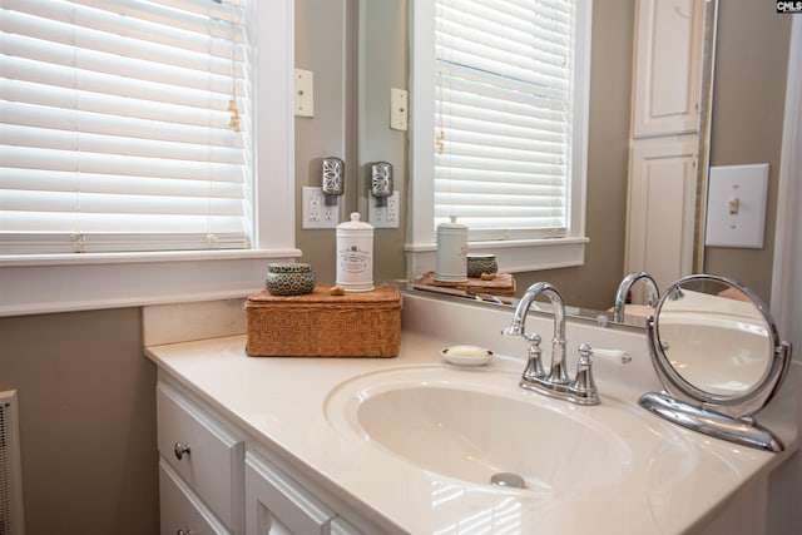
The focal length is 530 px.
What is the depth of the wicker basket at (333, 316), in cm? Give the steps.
Edge pixels: (246, 321), (401, 321)
True size ≈ 33.2 cm
Size in pixels = 401 − 246 = 155 px
Distance = focal length × true size / size in pixels = 530 × 33.2 / 155 = 113.5 cm
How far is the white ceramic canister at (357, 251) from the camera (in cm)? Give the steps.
Edge pixels: (355, 212), (355, 291)
True size ≈ 18.7 cm
Size in pixels = 291 − 212 = 79 px
Distance = focal length × true size / size in pixels = 530 × 18.7 / 79 = 125.5 cm
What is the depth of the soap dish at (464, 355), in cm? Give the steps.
Edge pixels: (441, 355), (493, 355)
True size ≈ 10.1 cm
Size in pixels = 493 − 441 = 52 px
Distance = focal length × true size / size in pixels = 530 × 10.1 / 52 = 102.9 cm
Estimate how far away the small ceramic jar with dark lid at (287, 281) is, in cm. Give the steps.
Edge pixels: (265, 279), (315, 279)
True size ≈ 11.1 cm
Size in pixels = 315 − 265 = 50 px
Distance = focal length × true size / size in pixels = 530 × 11.1 / 50 = 117.7 cm
